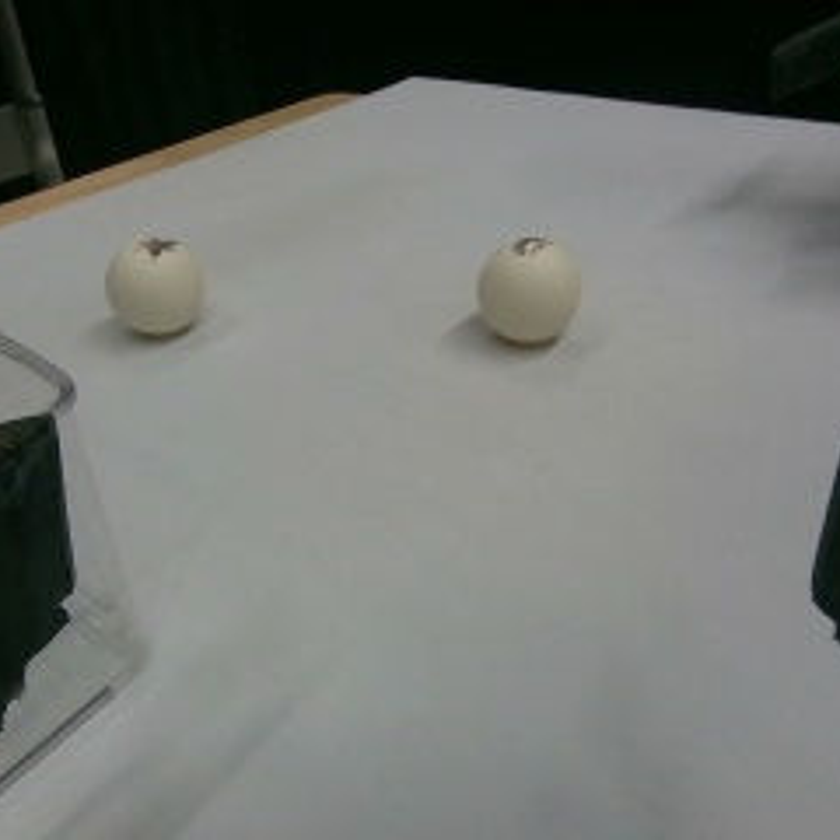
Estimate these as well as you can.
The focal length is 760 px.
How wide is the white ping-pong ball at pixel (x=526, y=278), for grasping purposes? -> 0.038 m
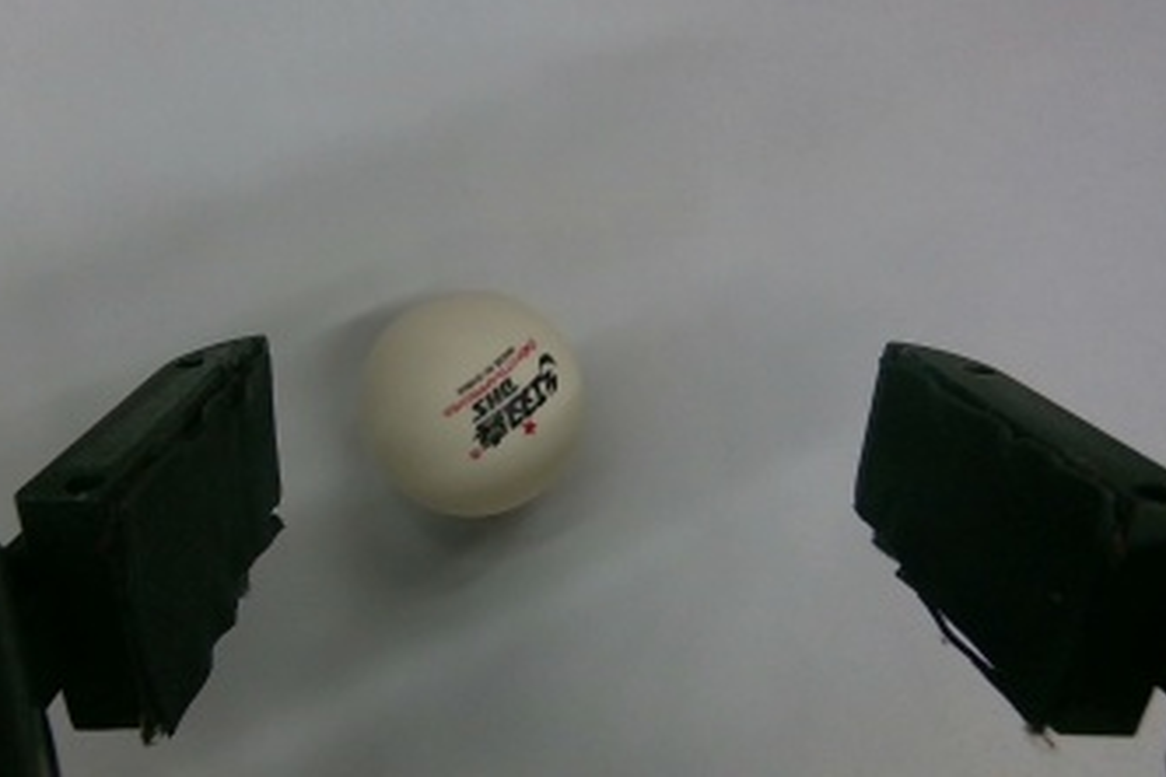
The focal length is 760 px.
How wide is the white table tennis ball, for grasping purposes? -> 0.035 m
